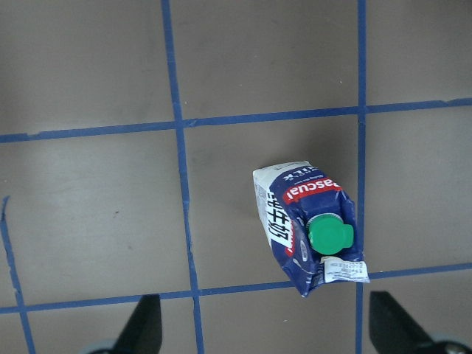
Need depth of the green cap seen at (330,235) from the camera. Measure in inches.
10.8 in.
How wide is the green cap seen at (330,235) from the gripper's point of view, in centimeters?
3.5 cm.
